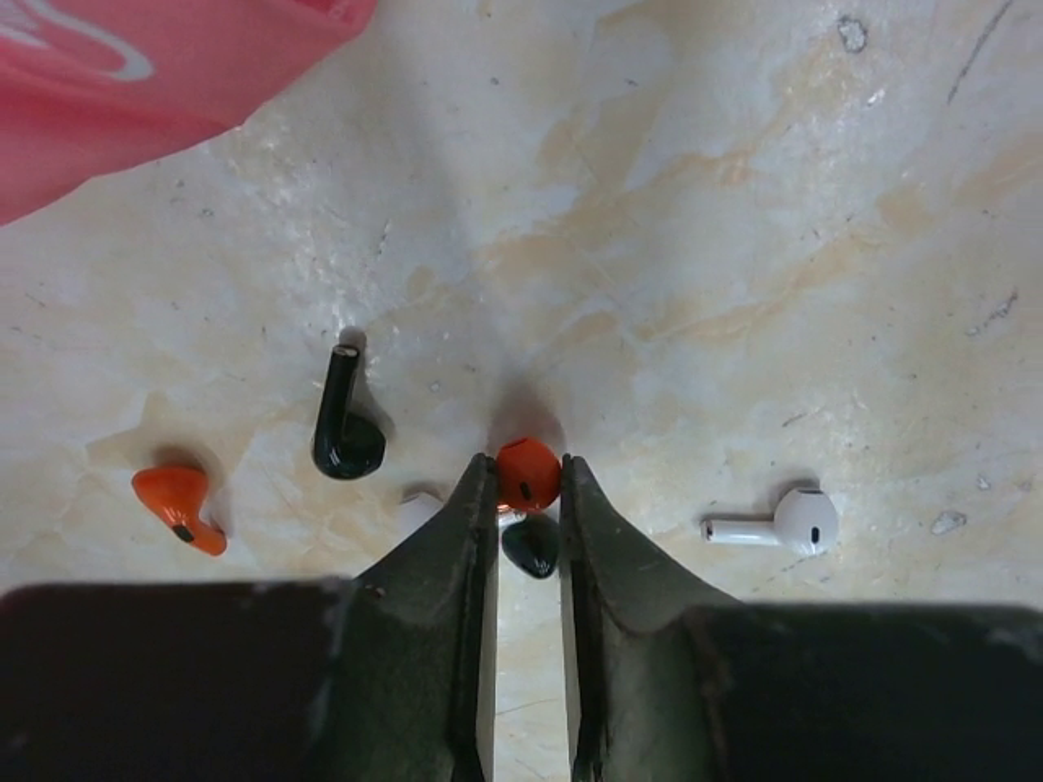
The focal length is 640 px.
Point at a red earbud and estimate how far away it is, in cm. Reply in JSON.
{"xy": [527, 466], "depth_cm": 14.4}
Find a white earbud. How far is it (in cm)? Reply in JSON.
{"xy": [778, 523], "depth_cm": 16.1}
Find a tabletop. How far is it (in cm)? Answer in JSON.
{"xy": [734, 246], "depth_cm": 12.4}
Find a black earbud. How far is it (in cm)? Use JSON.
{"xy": [344, 430], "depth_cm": 14.3}
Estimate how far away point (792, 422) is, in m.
0.150
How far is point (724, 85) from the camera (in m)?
0.107
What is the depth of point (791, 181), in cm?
11.7
